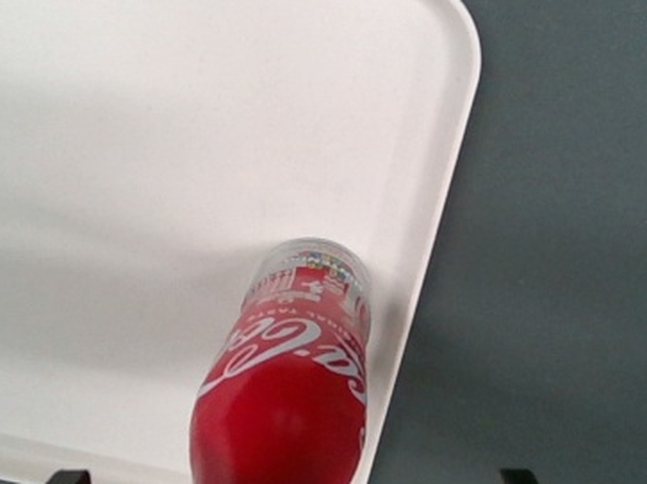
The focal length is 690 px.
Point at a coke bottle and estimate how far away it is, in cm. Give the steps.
Position in the image: (286, 408)
Endpoints: (191, 448), (353, 476)
Span in pixels = √((353 − 191)² + (476 − 448)²) = 164 px
Actual span ≈ 4.3 cm
Distance from the camera = focal length × actual span ÷ span in pixels = 690 × 4.3 ÷ 164 = 18.1 cm
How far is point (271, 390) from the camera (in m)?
0.185
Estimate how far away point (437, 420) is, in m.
0.329
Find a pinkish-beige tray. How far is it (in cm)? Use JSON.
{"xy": [20, 88], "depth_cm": 28.4}
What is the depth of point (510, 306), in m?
0.309
